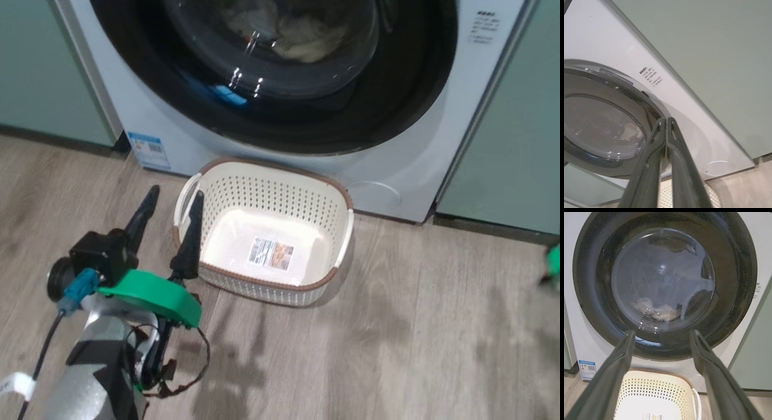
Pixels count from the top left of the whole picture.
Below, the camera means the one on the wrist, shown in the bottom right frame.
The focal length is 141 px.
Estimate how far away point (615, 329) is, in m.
0.431
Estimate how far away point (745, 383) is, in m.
0.585
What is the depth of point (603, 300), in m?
0.397
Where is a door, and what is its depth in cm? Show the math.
Position in the image: (594, 298)
Edges: (574, 286), (755, 286)
Apparent size = 755 − 574 = 181 px
Real size ≈ 45.3 cm
Distance from the camera = focal length × real size ÷ apparent size = 141 × 45.3 ÷ 181 = 35.3 cm
